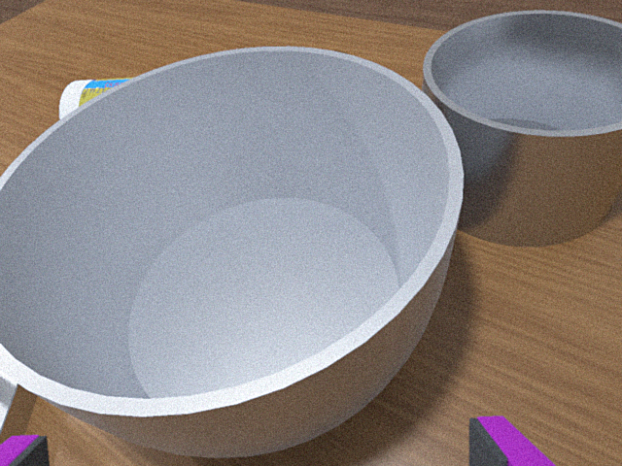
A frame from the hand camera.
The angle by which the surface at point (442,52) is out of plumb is 0 degrees.
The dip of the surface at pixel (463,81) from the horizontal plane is 90 degrees.
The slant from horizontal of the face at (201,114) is 86 degrees.
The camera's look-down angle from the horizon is 49 degrees.
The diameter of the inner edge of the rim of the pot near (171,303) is 18.6 cm.
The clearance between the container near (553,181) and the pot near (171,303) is 2.2 cm.
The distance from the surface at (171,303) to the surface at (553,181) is 21.2 cm.
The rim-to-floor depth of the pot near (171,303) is 9.5 cm.
